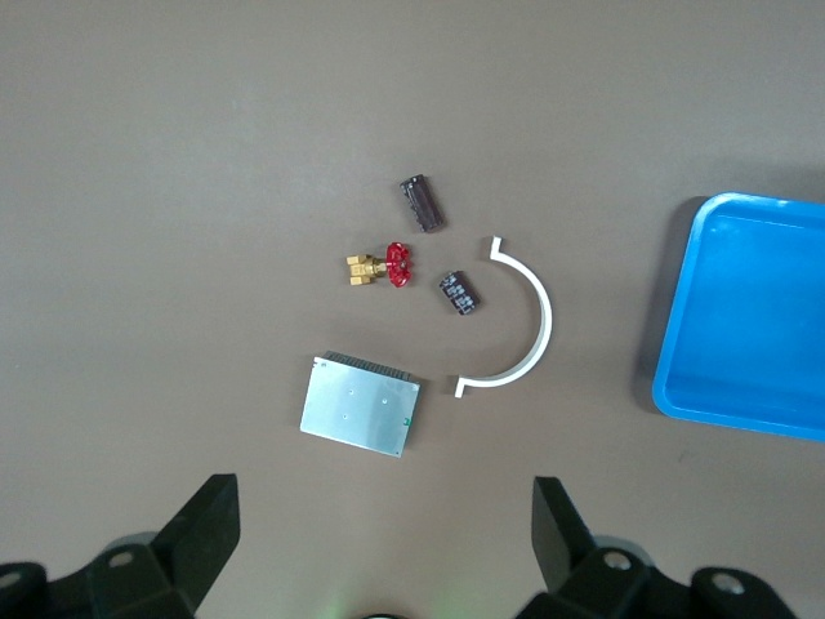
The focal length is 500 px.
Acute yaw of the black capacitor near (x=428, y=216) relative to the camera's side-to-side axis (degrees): 64°
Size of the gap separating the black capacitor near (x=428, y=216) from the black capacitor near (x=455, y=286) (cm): 5.3 cm
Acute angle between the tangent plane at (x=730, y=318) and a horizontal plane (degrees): 0°
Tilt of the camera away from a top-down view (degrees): 11°
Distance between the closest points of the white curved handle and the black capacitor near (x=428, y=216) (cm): 6.0 cm
